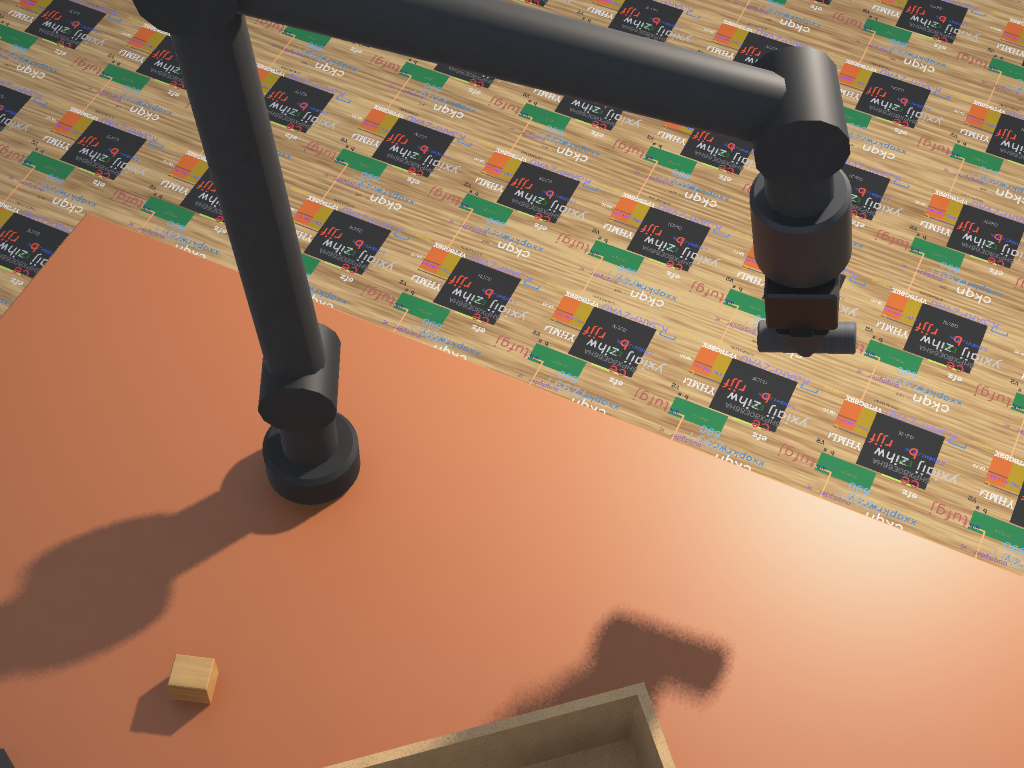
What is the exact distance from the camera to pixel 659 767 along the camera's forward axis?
1.123 meters

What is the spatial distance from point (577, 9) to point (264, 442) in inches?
62.34

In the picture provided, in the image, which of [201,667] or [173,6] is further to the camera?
[201,667]

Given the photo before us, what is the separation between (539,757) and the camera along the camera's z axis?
118.0 centimetres

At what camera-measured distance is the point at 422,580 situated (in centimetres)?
127.5

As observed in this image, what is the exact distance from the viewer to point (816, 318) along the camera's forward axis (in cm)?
111.7

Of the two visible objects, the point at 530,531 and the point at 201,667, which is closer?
the point at 201,667

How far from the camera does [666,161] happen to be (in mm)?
2525

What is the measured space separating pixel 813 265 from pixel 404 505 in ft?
1.319

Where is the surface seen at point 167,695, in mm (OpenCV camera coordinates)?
(-250, 226, 1216)

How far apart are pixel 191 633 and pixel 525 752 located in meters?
0.270

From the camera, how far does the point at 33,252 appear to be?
2.403 metres

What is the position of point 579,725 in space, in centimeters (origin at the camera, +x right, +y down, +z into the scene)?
(4.6, 23.5, 115.5)

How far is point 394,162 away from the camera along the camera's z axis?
2.516 meters

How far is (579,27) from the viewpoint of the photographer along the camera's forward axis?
37.69 inches

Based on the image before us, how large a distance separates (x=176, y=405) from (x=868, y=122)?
1.524m

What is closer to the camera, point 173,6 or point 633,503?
point 173,6
